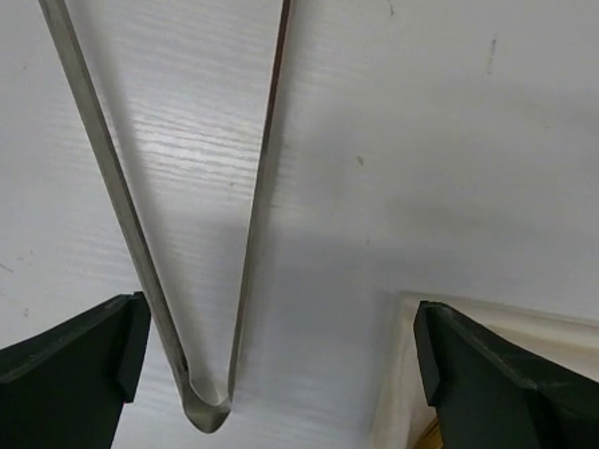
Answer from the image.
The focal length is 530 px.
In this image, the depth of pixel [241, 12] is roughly 0.22 metres.
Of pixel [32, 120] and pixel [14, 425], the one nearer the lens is pixel [14, 425].
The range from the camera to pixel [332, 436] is 0.24 metres.
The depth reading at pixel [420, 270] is 0.23 metres.
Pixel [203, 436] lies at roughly 0.24 metres from the camera.
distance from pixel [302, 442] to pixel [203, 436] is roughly 0.05 metres
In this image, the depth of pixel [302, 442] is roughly 0.24 metres.
